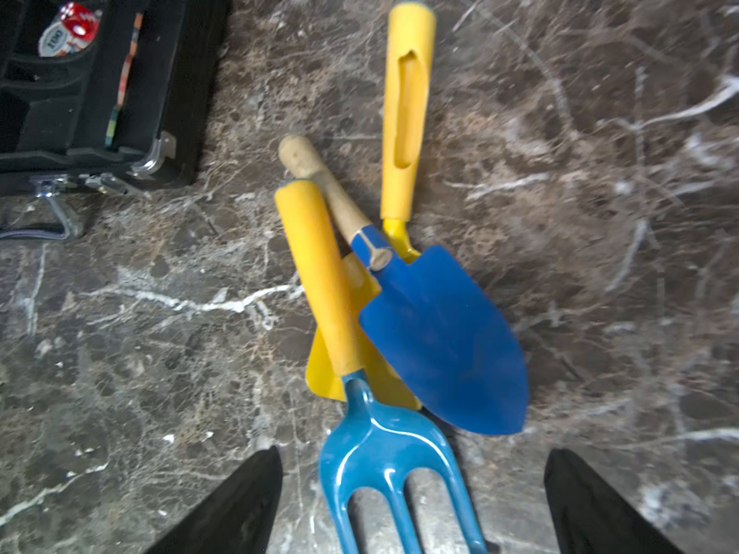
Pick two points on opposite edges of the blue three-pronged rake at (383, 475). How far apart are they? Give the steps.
Real span ≈ 7.2 cm
Opposite edges: (324, 495), (452, 452)
Span in pixels = √((452 − 324)² + (495 − 452)²) = 135 px
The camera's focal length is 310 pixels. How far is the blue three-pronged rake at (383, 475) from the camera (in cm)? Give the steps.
Depth = focal length × real span ÷ span in pixels = 310 × 7.2 ÷ 135 = 16.5 cm
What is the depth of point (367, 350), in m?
0.167
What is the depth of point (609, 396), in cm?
15.8
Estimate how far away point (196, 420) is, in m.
0.201
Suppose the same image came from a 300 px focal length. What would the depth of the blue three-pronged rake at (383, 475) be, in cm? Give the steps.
Depth = focal length × real span ÷ span in pixels = 300 × 7.2 ÷ 135 = 16.0 cm
